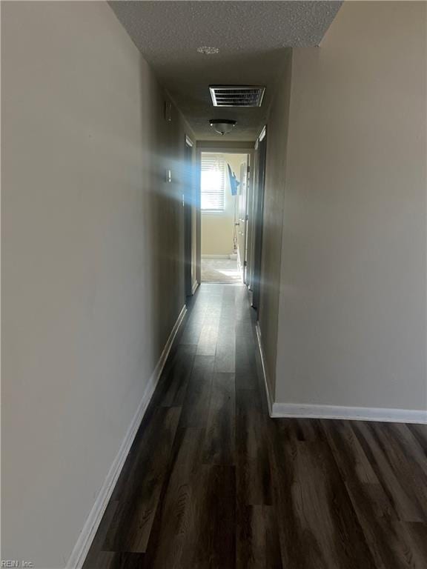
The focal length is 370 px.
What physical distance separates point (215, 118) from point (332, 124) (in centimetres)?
213

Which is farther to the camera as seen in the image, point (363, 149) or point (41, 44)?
point (363, 149)

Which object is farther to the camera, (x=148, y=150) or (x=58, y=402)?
(x=148, y=150)

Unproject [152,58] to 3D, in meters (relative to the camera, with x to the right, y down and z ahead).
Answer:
(-0.36, -1.34, 2.22)

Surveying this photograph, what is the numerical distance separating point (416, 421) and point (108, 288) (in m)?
2.11

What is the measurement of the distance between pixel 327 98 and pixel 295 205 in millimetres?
592

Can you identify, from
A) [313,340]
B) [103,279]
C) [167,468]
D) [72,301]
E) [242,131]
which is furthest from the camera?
[242,131]

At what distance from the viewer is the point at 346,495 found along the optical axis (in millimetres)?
1819

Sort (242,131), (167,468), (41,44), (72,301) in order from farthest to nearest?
1. (242,131)
2. (167,468)
3. (72,301)
4. (41,44)

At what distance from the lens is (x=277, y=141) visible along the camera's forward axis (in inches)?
105

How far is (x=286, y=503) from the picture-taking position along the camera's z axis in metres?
1.77

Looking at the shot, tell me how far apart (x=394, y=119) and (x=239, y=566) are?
7.49 feet

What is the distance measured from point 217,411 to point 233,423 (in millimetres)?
169

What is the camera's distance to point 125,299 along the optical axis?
1990 mm

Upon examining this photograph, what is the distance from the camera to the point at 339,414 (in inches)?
96.3

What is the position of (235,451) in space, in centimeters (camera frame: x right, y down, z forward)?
(12, 94, 212)

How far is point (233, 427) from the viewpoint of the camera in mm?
2340

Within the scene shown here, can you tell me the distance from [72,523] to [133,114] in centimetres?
192

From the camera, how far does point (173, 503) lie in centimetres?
175

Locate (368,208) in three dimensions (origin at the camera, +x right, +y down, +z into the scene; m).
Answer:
(0.90, -0.44, 2.17)

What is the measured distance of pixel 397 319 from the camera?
2.32 m

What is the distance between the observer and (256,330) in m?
3.98

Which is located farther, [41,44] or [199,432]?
[199,432]
